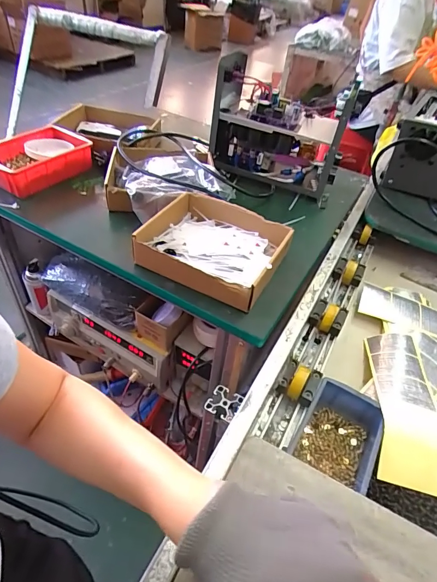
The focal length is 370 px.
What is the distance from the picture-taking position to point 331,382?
519 millimetres

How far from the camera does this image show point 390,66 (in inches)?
64.27

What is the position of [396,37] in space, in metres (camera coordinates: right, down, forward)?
(0.732, -1.043, 1.518)

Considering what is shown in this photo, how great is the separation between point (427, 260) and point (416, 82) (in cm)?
110.6

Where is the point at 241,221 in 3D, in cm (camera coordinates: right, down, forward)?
(4.2, -12.7, 67.7)

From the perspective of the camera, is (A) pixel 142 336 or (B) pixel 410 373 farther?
(A) pixel 142 336

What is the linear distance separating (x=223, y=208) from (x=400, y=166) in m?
0.488

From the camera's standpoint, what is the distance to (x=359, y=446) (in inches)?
19.44

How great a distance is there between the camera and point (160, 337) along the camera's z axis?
0.776 m

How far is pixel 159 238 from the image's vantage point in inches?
25.08

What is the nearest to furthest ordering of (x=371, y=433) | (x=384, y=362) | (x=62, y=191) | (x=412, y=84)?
1. (x=371, y=433)
2. (x=384, y=362)
3. (x=62, y=191)
4. (x=412, y=84)

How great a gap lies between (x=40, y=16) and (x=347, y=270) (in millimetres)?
1701

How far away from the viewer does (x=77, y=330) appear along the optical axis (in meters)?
0.889

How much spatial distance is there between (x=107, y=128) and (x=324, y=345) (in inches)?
30.07

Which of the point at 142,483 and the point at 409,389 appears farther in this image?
the point at 409,389

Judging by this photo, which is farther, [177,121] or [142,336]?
[177,121]

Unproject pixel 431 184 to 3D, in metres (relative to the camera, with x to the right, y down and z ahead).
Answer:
(0.496, -0.247, 0.858)

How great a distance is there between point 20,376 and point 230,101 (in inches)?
31.43

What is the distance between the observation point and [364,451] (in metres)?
0.486

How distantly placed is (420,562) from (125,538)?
0.906 metres

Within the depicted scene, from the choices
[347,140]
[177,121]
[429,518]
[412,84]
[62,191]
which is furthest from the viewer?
[347,140]

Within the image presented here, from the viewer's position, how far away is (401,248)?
2.731 ft

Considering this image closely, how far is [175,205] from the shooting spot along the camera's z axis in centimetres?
69.6
